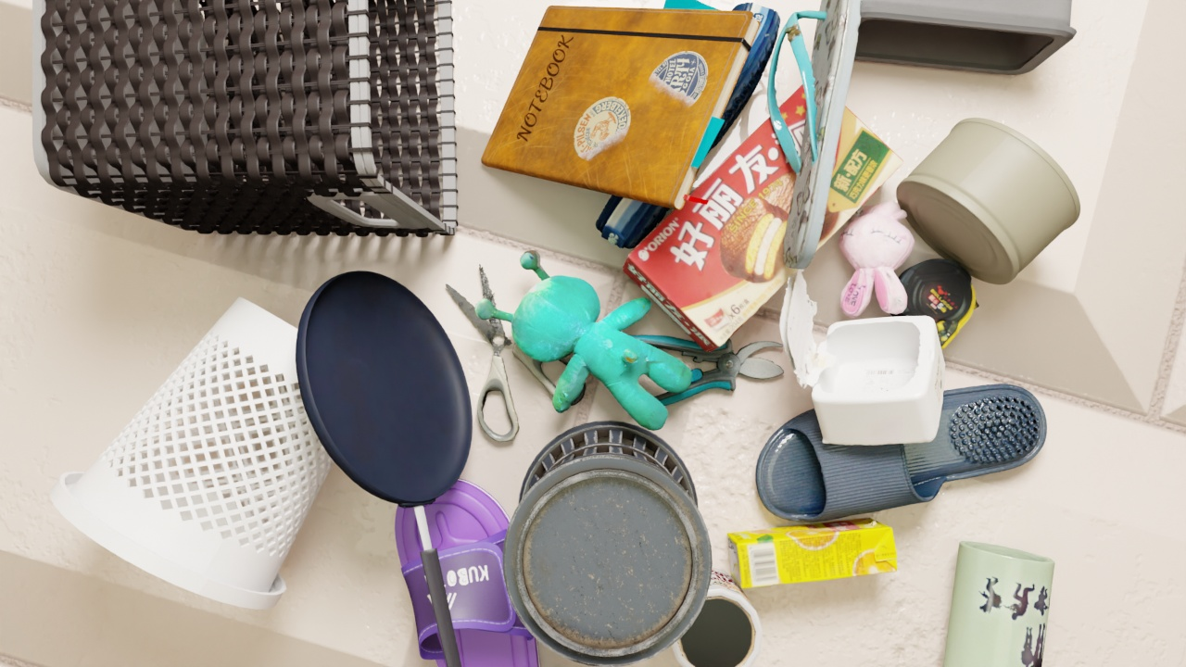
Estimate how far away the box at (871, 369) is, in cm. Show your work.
Edge pixels: (791, 275), (933, 439)
Physical size across the line of sight: about 17.9 cm
Size in the image = sqrt((933 - 791)^2 + (439 - 275)^2) = 217 px
Focal length: about 850 px
Depth = focal length * physical size / size in the image = 850 * 17.9 / 217 = 70.1 cm
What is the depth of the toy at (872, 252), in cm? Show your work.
Edge pixels: (887, 201), (889, 314)
Physical size across the line of sight: about 10.1 cm
Size in the image = sqrt((889 - 887)^2 + (314 - 201)^2) = 113 px
Depth = focal length * physical size / size in the image = 850 * 10.1 / 113 = 76.0 cm
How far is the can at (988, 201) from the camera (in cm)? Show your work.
Edge pixels: (935, 147), (1040, 252)
Physical size across the line of sight: about 12.7 cm
Size in the image = sqrt((1040 - 935)^2 + (252 - 147)^2) = 148 px
Depth = focal length * physical size / size in the image = 850 * 12.7 / 148 = 72.9 cm
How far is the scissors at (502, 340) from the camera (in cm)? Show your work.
Edge pixels: (479, 265), (505, 443)
Physical size across the line of sight: about 16.6 cm
Size in the image = sqrt((505 - 479)^2 + (443 - 265)^2) = 180 px
Depth = focal length * physical size / size in the image = 850 * 16.6 / 180 = 78.4 cm
